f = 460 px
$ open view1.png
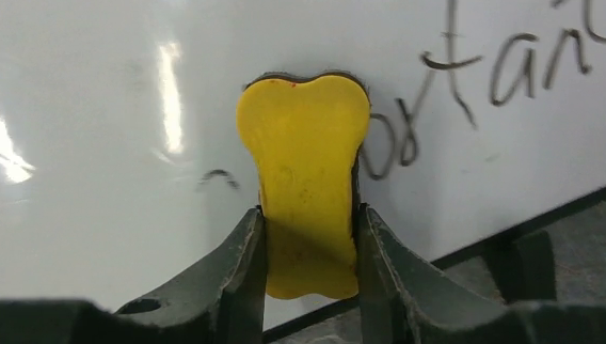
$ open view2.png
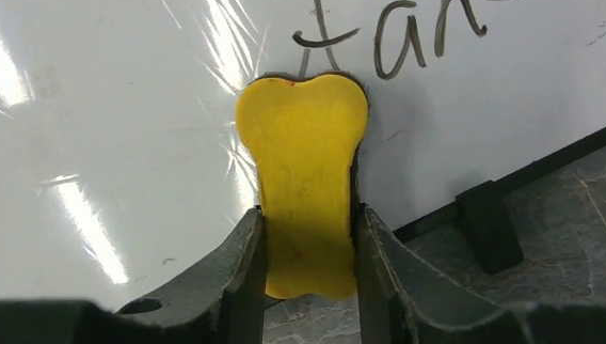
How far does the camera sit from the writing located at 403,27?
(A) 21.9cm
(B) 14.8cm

B

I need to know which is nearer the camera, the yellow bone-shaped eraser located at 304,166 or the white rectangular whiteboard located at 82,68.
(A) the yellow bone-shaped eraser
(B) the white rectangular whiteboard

A

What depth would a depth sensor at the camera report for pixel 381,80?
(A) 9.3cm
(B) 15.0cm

B

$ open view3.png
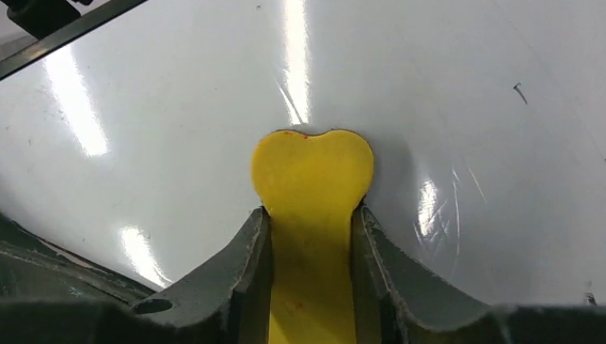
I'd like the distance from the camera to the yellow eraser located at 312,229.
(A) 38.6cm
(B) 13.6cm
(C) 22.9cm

B

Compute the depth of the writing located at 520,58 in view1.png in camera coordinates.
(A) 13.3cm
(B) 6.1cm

A

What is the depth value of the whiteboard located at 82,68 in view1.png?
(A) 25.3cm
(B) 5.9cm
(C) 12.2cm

C

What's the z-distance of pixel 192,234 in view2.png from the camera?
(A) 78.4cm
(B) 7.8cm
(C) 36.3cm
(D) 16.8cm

D

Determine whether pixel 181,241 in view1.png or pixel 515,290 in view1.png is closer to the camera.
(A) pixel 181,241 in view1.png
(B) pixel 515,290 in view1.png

A

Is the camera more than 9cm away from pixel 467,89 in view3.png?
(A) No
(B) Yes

B

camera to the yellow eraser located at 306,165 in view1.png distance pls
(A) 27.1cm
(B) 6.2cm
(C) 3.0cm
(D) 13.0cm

D

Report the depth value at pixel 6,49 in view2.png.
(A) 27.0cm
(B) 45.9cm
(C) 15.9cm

C

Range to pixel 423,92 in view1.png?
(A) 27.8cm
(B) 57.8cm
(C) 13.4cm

C

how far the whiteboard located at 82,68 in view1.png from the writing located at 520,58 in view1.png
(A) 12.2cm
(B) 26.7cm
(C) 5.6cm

A

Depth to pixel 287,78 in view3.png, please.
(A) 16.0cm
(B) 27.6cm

A

